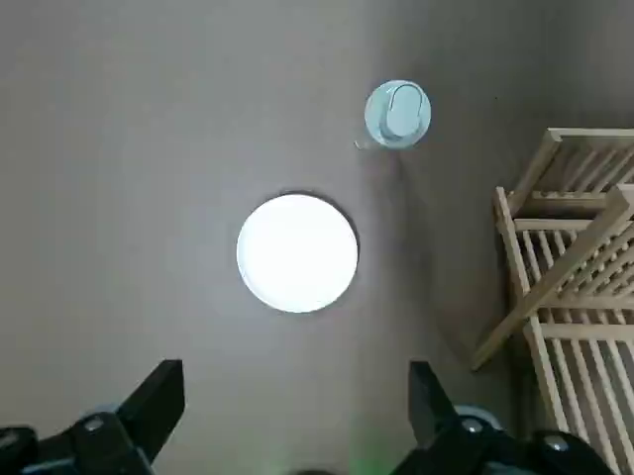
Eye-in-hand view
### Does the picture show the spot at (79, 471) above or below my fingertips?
below

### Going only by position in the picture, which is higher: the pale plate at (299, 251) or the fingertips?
the pale plate at (299, 251)

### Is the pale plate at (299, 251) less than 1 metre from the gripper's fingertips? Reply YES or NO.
YES

